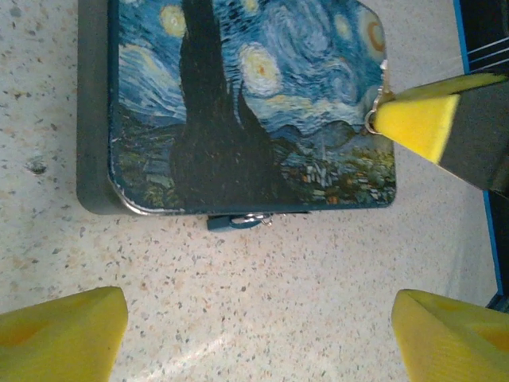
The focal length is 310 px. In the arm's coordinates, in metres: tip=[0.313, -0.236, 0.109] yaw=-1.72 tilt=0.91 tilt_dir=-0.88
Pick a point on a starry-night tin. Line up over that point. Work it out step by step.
Starry-night tin: pixel (221, 107)
Spot straight below the gripper: (142, 275)
Gap right in the image ≈ -0.002 m
Gap up in the image ≈ 0.068 m
Image right, in the arm's axes = (cos(yaw), sin(yaw)) = (cos(-1.72), sin(-1.72)) = (-0.149, -0.989)
Image up, in the arm's axes = (-sin(yaw), cos(yaw)) = (0.989, -0.149)
Move = gap right × image right + gap up × image up = -0.002 × (-0.149, -0.989) + 0.068 × (0.989, -0.149) = (0.068, -0.008) m
Goal = tip + move = (0.313, -0.236) + (0.068, -0.008) = (0.381, -0.244) m
Distance to move = √(0.068² + (-0.008)²) = 0.068 m
Lined up already (within 0.02 m)? 0.068 ≥ 0.02, so no
